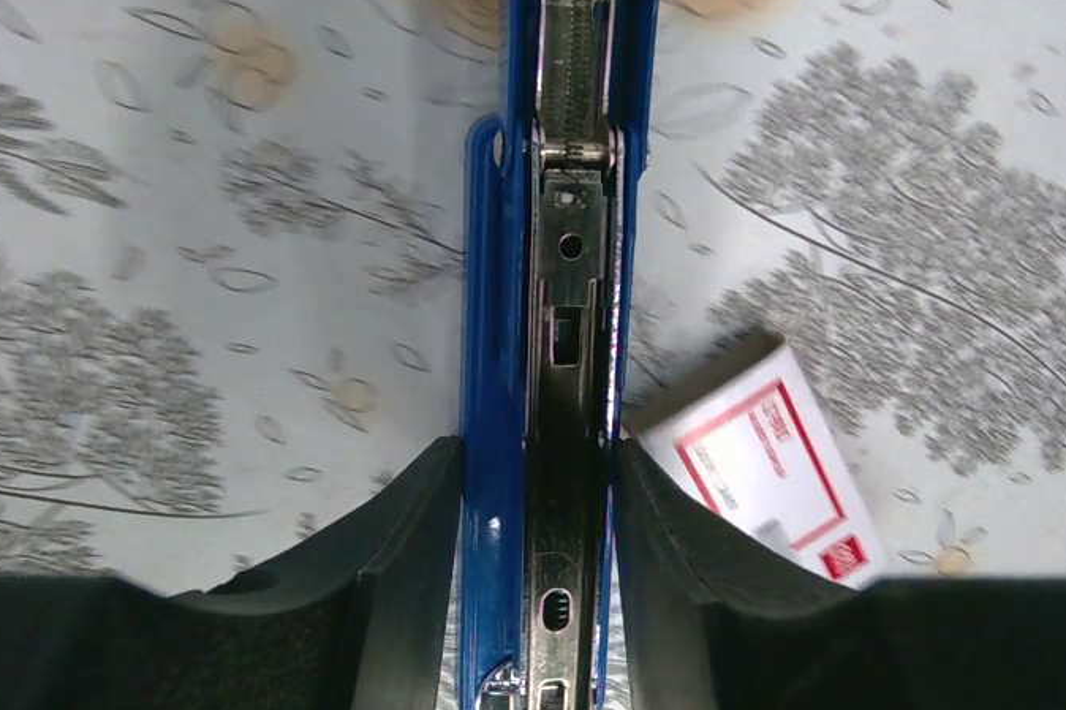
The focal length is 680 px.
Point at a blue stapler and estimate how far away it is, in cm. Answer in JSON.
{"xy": [557, 154], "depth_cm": 11.4}
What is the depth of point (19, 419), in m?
0.134
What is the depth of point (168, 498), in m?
0.144
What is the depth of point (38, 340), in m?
0.130
